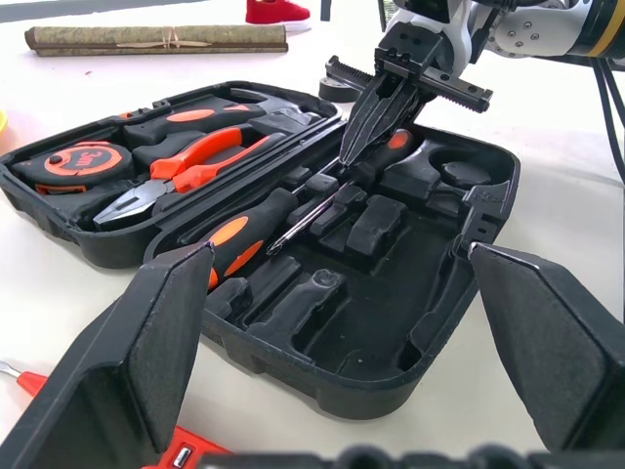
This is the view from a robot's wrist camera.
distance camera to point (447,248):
22.2 cm
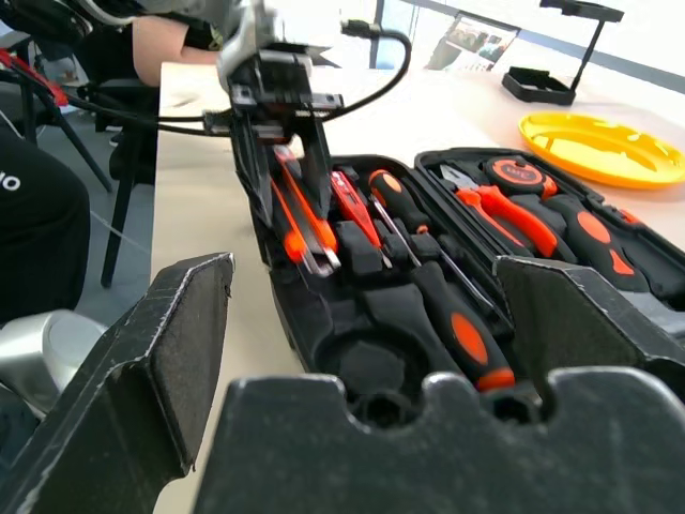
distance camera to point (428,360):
21.0 cm
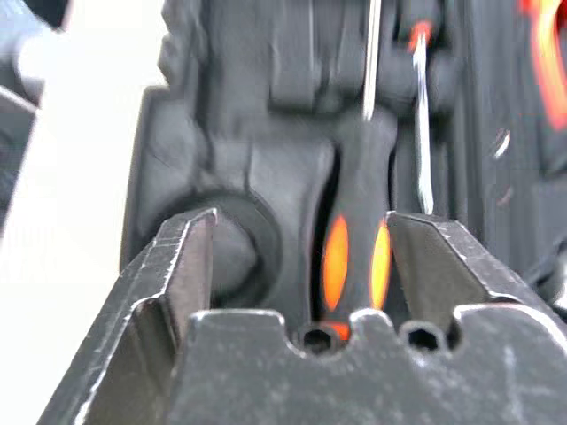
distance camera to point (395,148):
14.0 cm
